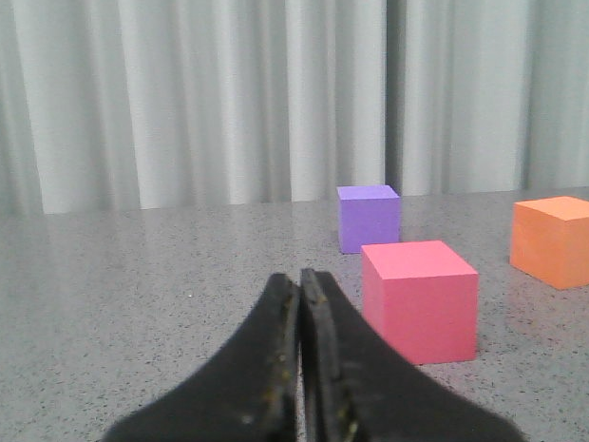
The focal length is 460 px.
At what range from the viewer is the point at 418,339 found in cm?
29.9

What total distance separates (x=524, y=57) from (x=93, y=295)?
0.642m

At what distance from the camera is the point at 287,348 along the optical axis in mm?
85

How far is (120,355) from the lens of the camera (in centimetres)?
32.9

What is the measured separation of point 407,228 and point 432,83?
25.8 cm

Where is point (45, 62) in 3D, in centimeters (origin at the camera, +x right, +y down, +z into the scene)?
(-34.8, -22.1, 64.8)

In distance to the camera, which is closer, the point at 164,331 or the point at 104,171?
the point at 164,331

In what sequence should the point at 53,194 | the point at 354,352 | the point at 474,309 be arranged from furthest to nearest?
the point at 53,194 > the point at 474,309 > the point at 354,352

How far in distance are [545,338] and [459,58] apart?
1.641ft

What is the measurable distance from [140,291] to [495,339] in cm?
29.7

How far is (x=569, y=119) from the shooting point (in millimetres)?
715

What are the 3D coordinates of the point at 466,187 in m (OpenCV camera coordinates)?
(0.277, -0.054, 0.748)

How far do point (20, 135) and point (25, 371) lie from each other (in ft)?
1.633

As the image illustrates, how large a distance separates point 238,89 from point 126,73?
0.521 ft

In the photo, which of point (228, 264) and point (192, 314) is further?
point (228, 264)

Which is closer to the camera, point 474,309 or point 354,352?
point 354,352

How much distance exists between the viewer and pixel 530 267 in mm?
423

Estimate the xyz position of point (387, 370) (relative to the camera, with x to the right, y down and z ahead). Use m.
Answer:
(0.014, 0.023, 0.074)

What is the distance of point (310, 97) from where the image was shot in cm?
67.9

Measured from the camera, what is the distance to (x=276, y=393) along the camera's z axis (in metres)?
0.068

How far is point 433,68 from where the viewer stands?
686 mm

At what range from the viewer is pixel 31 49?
0.636 m

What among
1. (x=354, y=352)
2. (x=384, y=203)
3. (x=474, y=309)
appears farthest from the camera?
(x=384, y=203)
